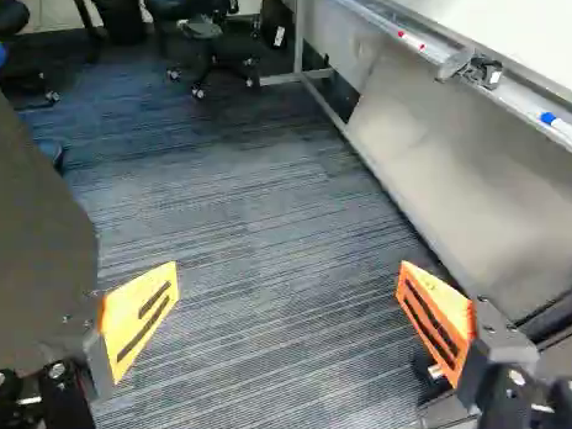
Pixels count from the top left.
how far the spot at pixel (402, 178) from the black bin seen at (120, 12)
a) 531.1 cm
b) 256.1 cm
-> b
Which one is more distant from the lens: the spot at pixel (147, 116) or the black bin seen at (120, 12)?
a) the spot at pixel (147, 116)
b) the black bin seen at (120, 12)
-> b
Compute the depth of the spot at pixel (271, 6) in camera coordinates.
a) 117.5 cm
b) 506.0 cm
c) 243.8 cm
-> c
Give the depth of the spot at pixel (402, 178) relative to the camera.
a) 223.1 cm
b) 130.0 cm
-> b
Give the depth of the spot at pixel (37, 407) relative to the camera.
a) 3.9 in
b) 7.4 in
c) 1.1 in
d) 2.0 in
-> a
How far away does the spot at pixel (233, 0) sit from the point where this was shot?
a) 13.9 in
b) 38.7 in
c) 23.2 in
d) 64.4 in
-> d
